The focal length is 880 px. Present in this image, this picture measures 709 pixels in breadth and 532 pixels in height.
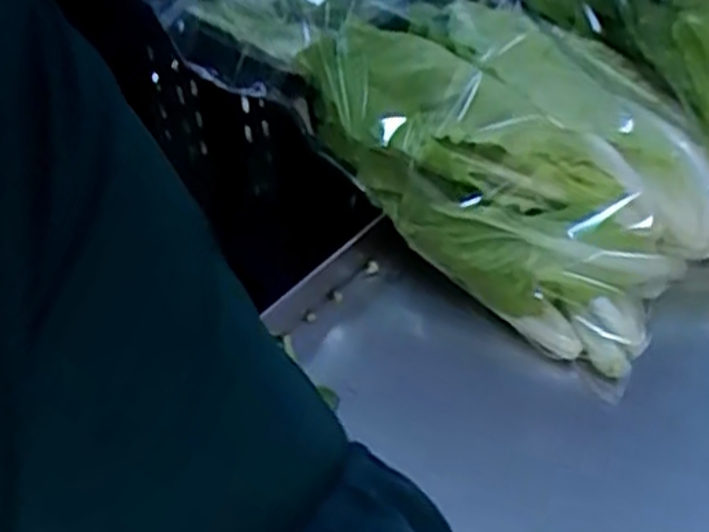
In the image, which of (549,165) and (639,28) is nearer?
(549,165)

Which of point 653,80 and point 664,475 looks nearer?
point 664,475

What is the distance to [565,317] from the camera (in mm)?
626

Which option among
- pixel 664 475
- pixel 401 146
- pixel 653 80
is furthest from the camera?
pixel 653 80

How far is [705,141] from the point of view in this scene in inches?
27.21

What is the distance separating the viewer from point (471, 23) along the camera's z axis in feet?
2.25

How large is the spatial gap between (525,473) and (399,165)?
250 millimetres

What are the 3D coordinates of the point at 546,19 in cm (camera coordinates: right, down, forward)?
(15.9, -20.4, 72.2)

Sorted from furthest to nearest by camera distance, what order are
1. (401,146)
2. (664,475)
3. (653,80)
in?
(653,80), (401,146), (664,475)

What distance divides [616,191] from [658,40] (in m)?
0.19

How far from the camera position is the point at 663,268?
629 mm

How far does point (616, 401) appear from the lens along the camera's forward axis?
62.0 centimetres

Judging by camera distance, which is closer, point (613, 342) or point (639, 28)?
point (613, 342)

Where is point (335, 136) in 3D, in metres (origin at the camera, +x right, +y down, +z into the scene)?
(-0.014, -0.099, 0.672)

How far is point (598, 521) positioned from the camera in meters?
0.61

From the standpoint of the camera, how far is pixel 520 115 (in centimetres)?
63.4

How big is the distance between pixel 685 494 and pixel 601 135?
10.28 inches

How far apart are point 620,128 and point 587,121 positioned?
28 millimetres

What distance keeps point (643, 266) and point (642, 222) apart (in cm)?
4.9

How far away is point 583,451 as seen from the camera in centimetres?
62.3

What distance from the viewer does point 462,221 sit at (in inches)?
25.32

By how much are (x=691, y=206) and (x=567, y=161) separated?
10.5 centimetres

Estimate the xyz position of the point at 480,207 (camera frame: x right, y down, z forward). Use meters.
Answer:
(0.093, -0.043, 0.643)
